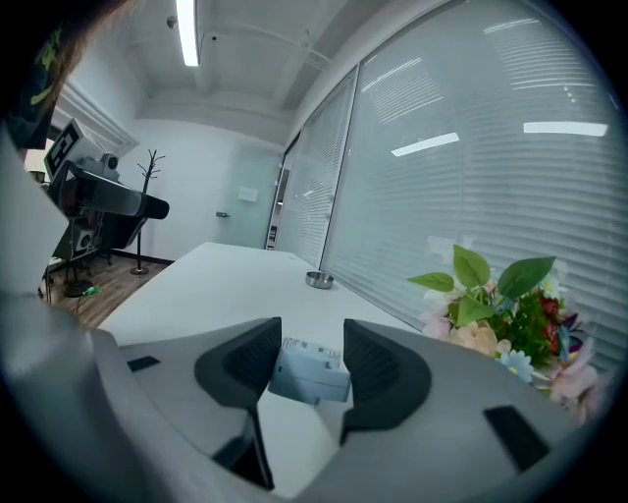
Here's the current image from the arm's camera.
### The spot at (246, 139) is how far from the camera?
I'd say 205.1 cm.

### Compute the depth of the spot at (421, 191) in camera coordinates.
Roughly 35.5 cm.

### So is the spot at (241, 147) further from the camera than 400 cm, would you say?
No

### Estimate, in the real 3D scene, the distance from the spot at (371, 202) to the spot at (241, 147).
Approximately 255.4 cm.

